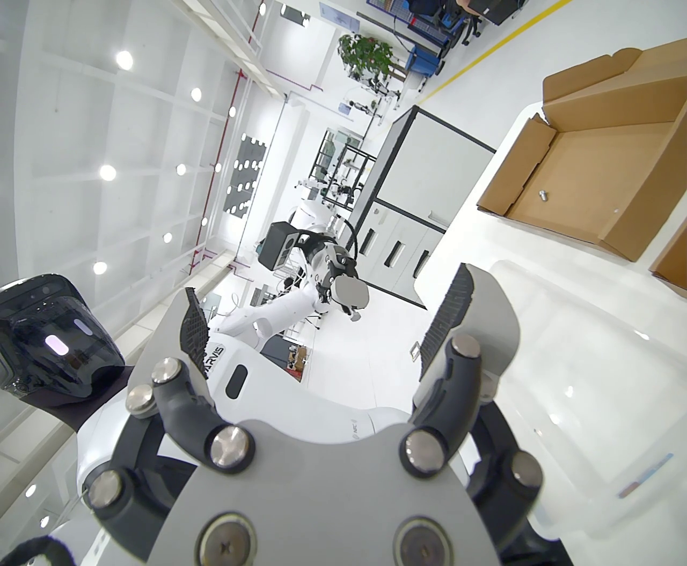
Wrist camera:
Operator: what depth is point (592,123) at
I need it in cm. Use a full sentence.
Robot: Seen from the camera, point (592,123) lies at a depth of 41.4 centimetres.
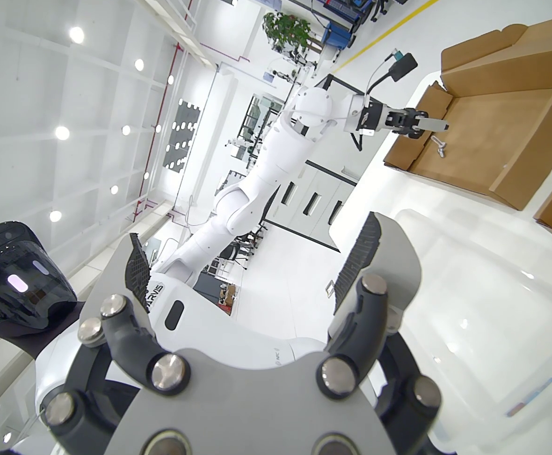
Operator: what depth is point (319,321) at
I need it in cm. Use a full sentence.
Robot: Seen from the camera, point (319,321) lies at a depth of 245.8 centimetres.
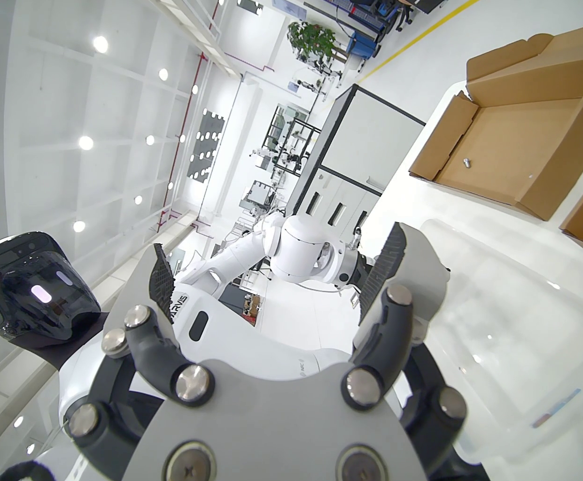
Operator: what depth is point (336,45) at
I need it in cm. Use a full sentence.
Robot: Seen from the camera, point (336,45) lies at a depth of 469.9 centimetres.
